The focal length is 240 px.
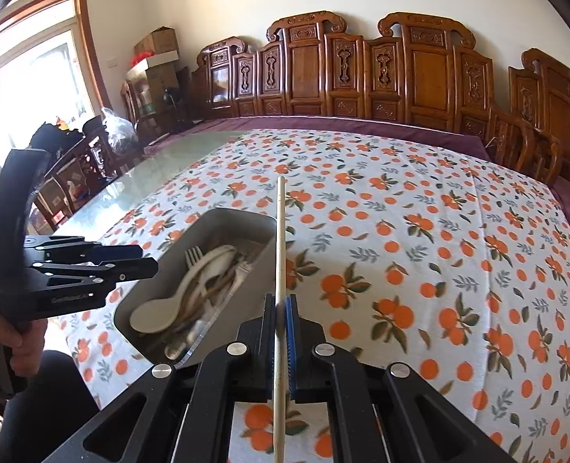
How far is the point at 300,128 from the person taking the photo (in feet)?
3.58

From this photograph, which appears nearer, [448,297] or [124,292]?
[448,297]

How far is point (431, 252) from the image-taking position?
0.899 feet

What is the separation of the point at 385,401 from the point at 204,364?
6.1cm

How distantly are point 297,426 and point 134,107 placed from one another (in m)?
2.17

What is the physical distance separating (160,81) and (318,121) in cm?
140.6

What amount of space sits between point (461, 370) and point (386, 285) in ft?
0.43

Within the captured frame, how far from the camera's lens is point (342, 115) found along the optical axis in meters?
1.21

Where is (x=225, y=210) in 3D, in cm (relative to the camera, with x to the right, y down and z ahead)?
(-8.1, -3.0, 32.1)

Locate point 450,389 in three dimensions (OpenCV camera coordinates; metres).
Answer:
(0.154, 0.142, 0.145)

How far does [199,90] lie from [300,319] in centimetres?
210.7

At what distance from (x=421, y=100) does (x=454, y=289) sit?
1.12 metres

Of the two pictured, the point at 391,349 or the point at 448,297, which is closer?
the point at 391,349

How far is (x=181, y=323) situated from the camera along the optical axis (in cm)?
23.7

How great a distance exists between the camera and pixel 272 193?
434 millimetres

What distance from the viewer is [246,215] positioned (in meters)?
0.31

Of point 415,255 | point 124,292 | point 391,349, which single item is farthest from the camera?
point 124,292

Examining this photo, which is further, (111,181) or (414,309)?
(111,181)

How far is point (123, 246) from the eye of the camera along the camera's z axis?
0.19 metres

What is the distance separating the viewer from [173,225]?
411mm

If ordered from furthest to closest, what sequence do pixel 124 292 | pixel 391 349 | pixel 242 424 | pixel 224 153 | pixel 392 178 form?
pixel 224 153
pixel 392 178
pixel 124 292
pixel 391 349
pixel 242 424

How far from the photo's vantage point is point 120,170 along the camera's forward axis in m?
1.30

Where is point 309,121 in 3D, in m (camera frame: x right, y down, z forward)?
(0.129, -0.576, 1.167)
